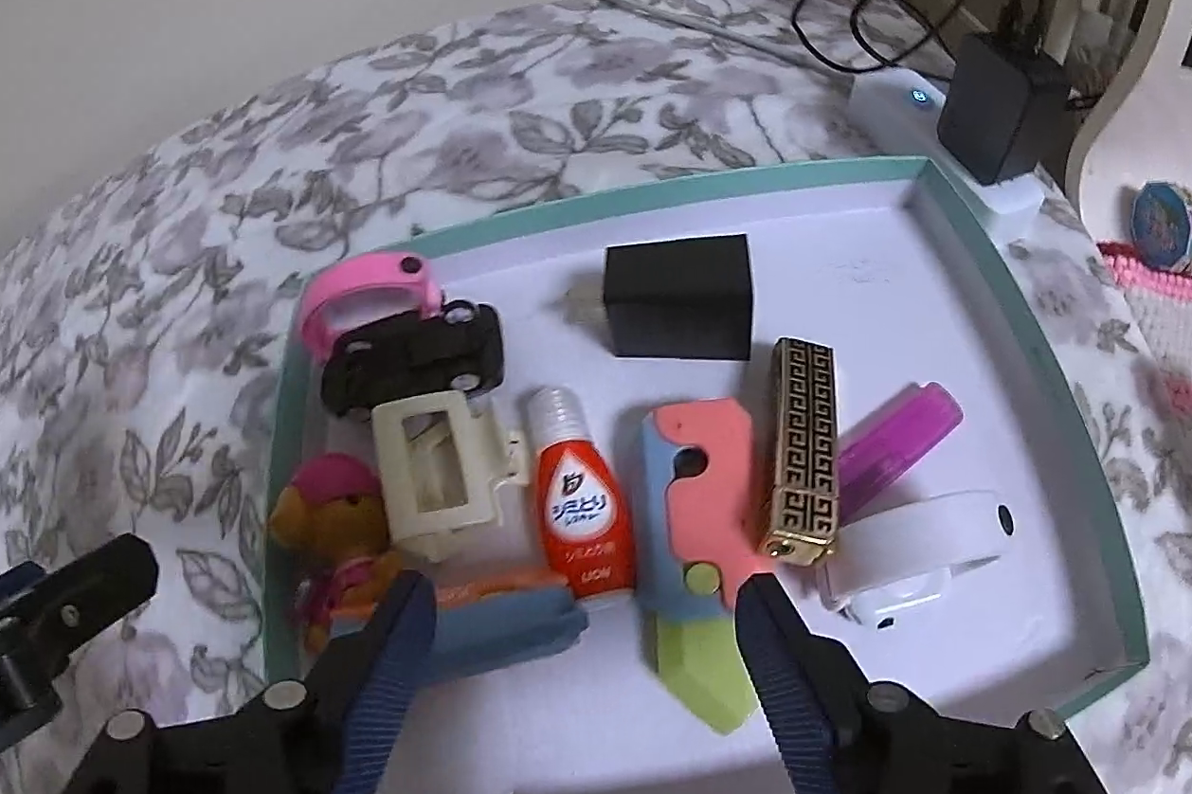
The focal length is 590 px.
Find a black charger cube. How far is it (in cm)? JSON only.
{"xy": [679, 309], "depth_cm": 19.1}
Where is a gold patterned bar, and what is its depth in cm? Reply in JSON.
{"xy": [803, 450], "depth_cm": 16.9}
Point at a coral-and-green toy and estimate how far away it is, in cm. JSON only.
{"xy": [692, 517], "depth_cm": 17.3}
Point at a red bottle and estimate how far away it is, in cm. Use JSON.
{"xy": [579, 512], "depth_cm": 18.0}
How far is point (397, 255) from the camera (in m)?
0.206
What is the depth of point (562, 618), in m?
0.153
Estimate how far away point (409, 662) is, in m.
0.098
